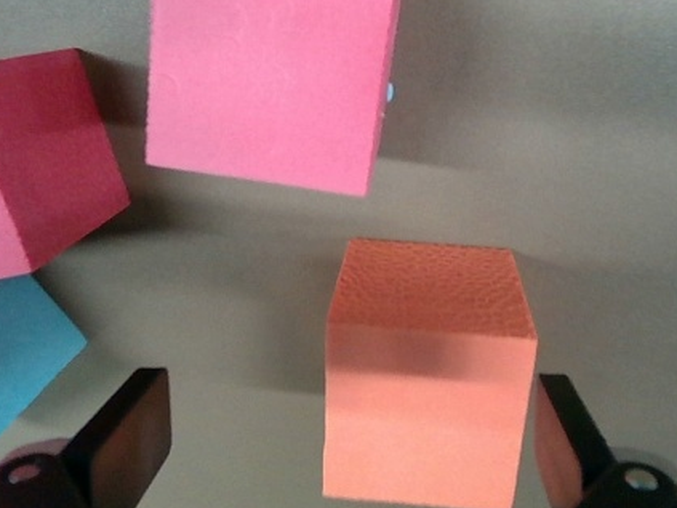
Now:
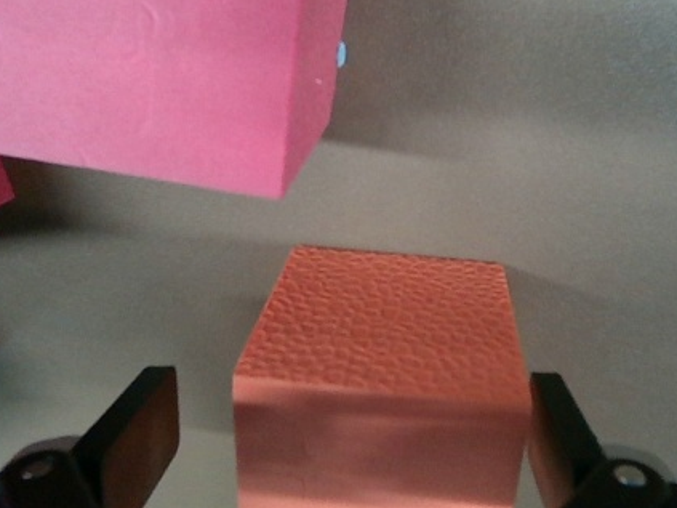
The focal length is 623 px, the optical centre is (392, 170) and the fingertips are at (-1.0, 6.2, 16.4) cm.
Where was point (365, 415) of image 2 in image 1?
[420, 350]
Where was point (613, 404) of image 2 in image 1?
[599, 361]
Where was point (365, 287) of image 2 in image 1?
[409, 266]
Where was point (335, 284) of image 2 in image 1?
[386, 264]
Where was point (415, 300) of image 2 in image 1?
[448, 275]
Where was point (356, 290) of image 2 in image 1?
[403, 269]
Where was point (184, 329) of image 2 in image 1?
[261, 307]
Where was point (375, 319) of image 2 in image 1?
[420, 288]
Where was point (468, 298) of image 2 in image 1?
[487, 273]
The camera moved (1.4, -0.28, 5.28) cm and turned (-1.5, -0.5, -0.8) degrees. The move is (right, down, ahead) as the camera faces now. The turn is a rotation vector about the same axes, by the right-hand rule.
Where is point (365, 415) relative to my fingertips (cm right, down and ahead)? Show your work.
In image 1: (420, 350)
Lens distortion: small
Without the rotation = (420, 350) rotated by (1.5, 0.5, 0.8) degrees = (423, 333)
Shift in y = 333 - 415 = -82 px
Pixels from centre = 333 - 170 = 163 px
Depth = (focal length * move down - pixels from centre * move ahead) / shift = (623 * (-0.28) - 163 * 5.28) / (-82) = (-174.44 - 860.64) / (-82) = -1035.08 / (-82) = 12.6 cm
Right of the camera = (x - centre x) * depth / focal length = (365 - 392) * 12.6 / 623 = -0.5 cm
Down from the camera = (y - centre y) * depth / focal length = (415 - 170) * 12.6 / 623 = 5.0 cm
From the fingertips = (right, down, depth) - fingertips = (-0.5, 5.0, 12.6) - (-1.0, 6.2, 16.4) = (0.5, -1.2, -3.8) cm
Between the fingers? maybe
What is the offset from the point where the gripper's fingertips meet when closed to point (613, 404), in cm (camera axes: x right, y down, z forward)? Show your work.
In image 1: (599, 361)
Lens distortion: small
Without the rotation = (599, 361) rotated by (1.5, 0.5, 0.8) degrees = (601, 347)
Shift in y = 347 - 404 = -57 px
Pixels from centre = 347 - 170 = 177 px
Depth = (focal length * move down - pixels from centre * move ahead) / shift = (623 * (-0.28) - 177 * 5.28) / (-57) = (-174.44 - 934.56) / (-57) = -1109 / (-57) = 19.5 cm
Right of the camera = (x - centre x) * depth / focal length = (613 - 392) * 19.5 / 623 = 6.9 cm
Down from the camera = (y - centre y) * depth / focal length = (404 - 170) * 19.5 / 623 = 7.3 cm
From the fingertips = (right, down, depth) - fingertips = (6.9, 7.3, 19.5) - (-1.0, 6.2, 16.4) = (7.9, 1.1, 3.1) cm
Between the fingers? no
